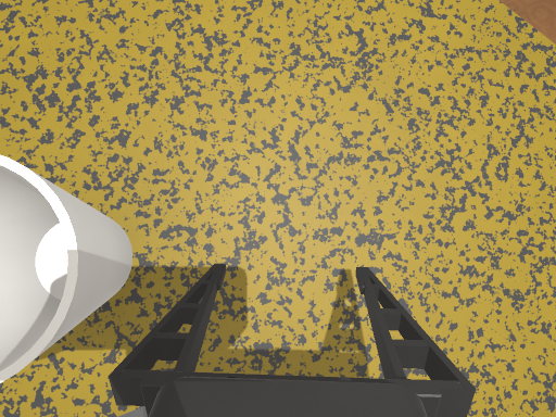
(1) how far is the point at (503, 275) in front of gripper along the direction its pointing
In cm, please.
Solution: 3.0 cm.
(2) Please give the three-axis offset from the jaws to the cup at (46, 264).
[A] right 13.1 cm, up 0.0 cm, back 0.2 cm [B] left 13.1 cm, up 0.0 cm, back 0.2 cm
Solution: B
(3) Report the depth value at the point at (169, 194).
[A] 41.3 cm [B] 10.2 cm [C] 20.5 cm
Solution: C
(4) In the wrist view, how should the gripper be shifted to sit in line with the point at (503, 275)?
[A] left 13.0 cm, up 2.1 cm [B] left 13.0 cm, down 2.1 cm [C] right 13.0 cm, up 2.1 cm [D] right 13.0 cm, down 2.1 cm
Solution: D
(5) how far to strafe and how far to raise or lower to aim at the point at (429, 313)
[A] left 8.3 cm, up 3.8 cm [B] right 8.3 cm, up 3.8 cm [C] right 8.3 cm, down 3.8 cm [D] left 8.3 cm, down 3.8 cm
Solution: C
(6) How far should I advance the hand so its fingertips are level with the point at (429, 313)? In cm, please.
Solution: 1.3 cm.
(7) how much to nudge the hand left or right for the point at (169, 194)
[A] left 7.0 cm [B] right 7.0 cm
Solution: A
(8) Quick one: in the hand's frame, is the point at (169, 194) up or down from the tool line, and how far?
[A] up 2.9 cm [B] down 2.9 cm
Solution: A
